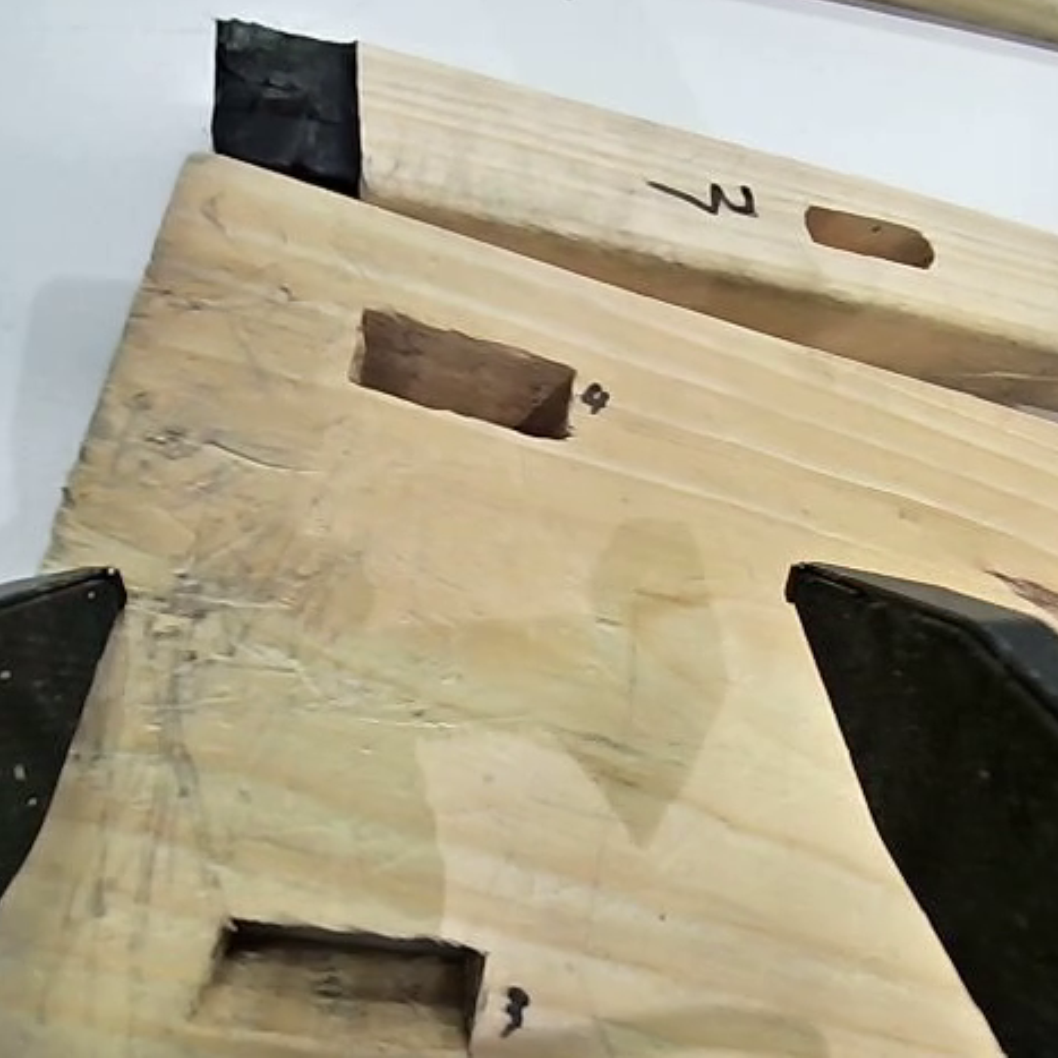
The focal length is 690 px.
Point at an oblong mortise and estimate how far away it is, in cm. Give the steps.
Pixel: (864, 236)
Opposite edges: (807, 223), (931, 250)
Size in pixels = √((931 - 807)² + (250 - 223)²) = 127 px
Actual size ≈ 2.8 cm
Depth = focal length · actual size / size in pixels = 690 · 2.8 / 127 = 15.2 cm
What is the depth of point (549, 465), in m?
0.100
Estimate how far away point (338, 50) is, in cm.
13.0
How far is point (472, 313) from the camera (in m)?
0.115
